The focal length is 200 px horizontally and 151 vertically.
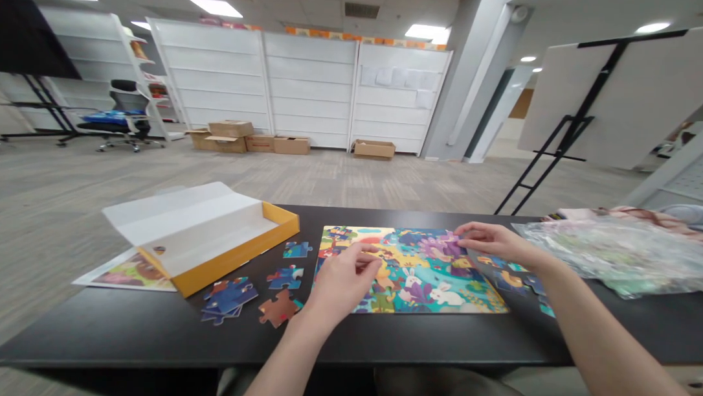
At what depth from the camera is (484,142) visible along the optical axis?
2953 mm

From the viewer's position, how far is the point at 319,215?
5.136 ft

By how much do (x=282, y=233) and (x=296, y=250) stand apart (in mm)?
52

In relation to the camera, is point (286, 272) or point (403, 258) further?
point (403, 258)

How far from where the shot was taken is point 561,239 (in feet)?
1.549

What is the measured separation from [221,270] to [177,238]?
4.97 inches

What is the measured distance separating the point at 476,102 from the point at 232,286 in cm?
336.7

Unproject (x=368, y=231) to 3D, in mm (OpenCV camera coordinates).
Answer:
(40, 103, 481)

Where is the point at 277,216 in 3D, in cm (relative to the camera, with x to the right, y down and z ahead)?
(-16.7, 5.5, 46.4)

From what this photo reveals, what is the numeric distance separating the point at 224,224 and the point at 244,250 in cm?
10.2

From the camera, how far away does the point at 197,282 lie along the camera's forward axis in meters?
0.316

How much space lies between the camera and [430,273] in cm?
37.5

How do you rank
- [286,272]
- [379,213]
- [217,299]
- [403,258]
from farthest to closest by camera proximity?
[379,213] → [403,258] → [286,272] → [217,299]

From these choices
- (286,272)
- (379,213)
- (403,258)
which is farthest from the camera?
(379,213)

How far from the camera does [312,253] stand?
40.8cm

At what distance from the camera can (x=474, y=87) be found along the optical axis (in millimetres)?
2281

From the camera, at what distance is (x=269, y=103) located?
2.555m

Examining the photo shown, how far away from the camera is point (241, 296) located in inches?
12.30

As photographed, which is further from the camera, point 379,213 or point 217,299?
point 379,213

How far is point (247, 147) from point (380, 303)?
302.3 centimetres

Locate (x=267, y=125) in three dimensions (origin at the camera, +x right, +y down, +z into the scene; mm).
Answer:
(-1179, -1355, 2779)

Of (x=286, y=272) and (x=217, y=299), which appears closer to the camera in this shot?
(x=217, y=299)

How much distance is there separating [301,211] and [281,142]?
5.576ft
